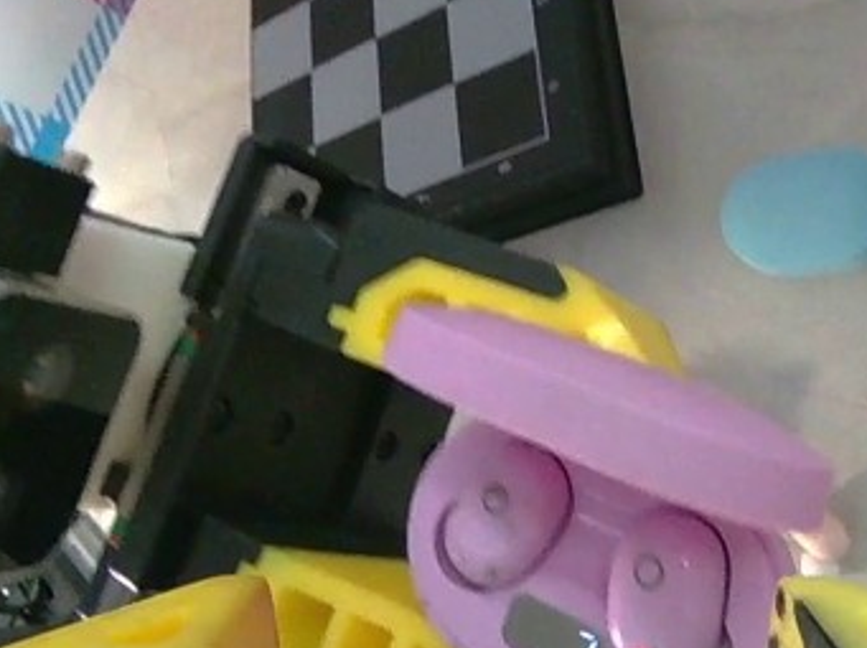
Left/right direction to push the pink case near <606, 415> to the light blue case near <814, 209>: right.
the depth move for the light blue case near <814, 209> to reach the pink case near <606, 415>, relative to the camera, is closer
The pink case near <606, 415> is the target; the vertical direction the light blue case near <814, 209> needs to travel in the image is down.
